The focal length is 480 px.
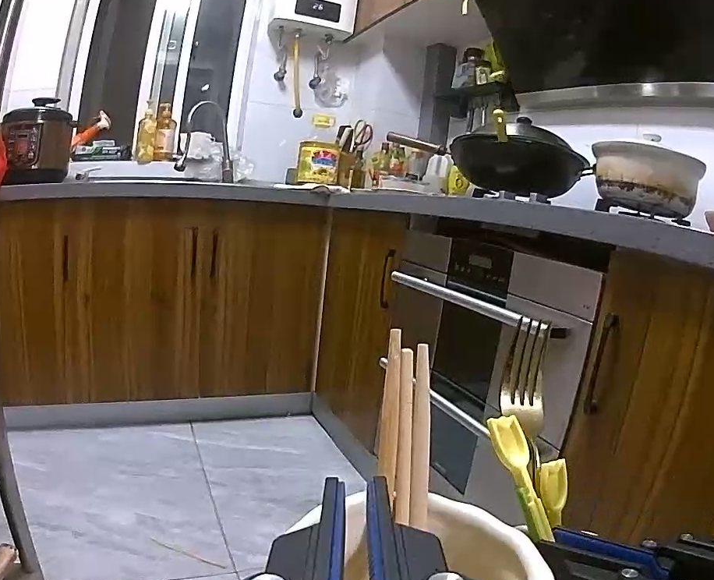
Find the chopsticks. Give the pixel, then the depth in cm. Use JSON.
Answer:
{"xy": [408, 413], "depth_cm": 15.1}

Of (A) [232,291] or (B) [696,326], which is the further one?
(A) [232,291]

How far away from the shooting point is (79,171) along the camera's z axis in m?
1.649

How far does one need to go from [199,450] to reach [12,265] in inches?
32.31

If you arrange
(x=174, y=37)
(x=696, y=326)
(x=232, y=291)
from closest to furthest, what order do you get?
(x=696, y=326) < (x=232, y=291) < (x=174, y=37)

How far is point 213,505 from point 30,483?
54.3 cm

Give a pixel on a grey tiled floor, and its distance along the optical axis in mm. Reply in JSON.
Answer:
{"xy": [163, 491], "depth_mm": 1107}

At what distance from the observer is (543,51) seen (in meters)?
1.248

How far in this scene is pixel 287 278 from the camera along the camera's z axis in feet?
5.097

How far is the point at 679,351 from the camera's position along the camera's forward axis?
1.659 feet

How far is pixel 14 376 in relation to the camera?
1.214 meters

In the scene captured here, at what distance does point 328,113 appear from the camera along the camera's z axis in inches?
80.11

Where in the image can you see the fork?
(525,374)

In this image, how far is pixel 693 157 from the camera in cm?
72.6

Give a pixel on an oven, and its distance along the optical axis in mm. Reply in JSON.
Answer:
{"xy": [482, 351], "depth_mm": 870}

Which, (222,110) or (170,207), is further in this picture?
(222,110)

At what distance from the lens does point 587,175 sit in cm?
116.4

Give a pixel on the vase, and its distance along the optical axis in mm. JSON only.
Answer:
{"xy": [514, 553], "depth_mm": 130}

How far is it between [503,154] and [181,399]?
3.965ft

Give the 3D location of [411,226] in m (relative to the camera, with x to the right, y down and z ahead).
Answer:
(0.129, -0.152, 1.127)

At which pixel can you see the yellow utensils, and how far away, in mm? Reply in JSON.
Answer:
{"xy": [514, 444], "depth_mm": 204}

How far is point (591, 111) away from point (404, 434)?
1460mm

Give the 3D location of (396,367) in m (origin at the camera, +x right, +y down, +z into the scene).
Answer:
(0.013, 0.026, 0.162)
